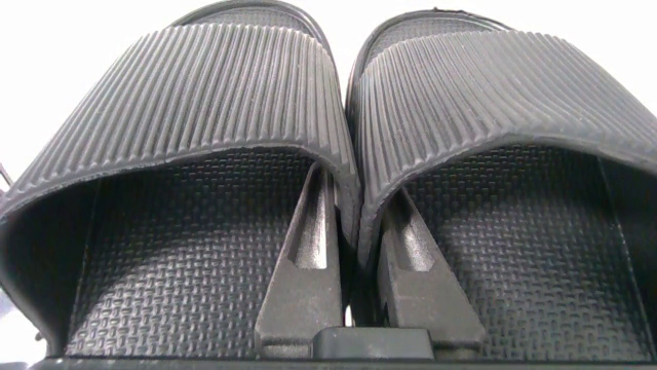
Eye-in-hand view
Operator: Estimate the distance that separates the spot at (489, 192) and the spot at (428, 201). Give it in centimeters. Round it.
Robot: Around 3cm
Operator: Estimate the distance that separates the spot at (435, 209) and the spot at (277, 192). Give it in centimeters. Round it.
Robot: Around 5cm
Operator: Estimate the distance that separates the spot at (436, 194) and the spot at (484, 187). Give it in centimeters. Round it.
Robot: Around 2cm
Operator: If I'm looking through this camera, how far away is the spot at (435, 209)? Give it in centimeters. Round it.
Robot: Around 11cm
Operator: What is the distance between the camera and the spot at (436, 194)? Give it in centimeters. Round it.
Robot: Around 11cm
